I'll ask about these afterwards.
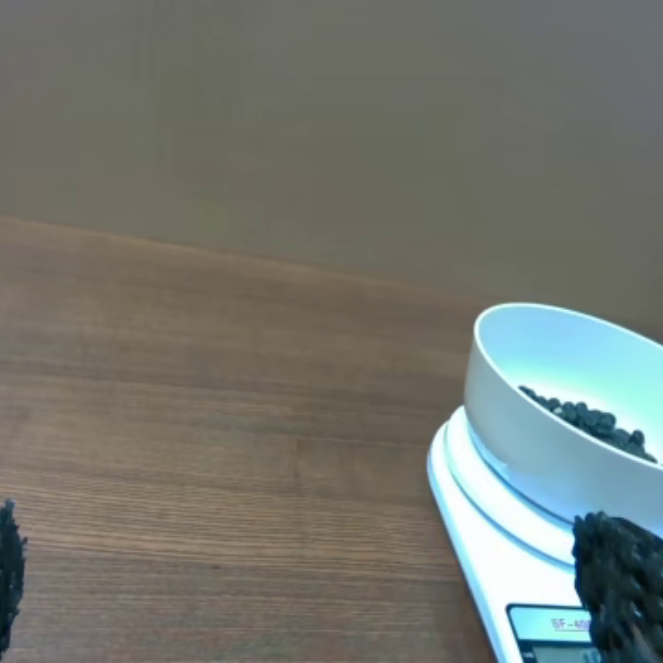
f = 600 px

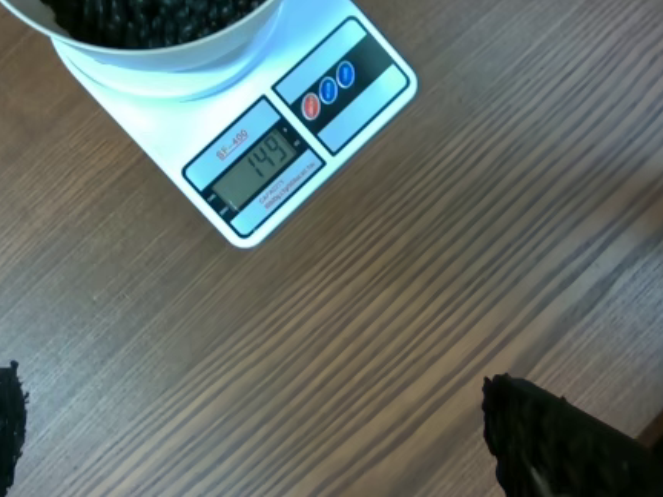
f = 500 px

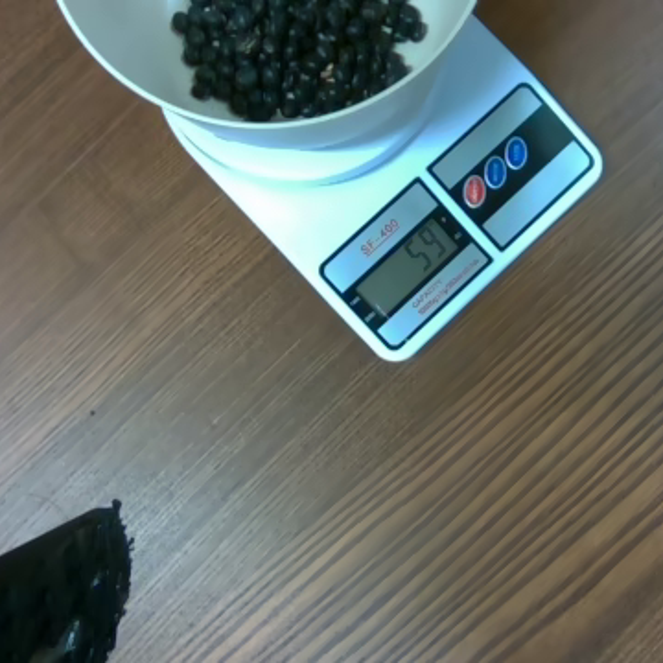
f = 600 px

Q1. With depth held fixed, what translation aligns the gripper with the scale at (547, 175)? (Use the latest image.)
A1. Needs 0.063 m to the right and 0.012 m up to point at the scale at (547, 175).

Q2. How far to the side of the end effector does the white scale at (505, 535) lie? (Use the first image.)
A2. About 0.102 m to the right.

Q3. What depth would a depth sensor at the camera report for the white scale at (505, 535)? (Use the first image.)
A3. The depth is 0.317 m.

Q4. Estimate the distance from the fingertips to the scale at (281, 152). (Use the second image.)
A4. Close to 0.213 m.

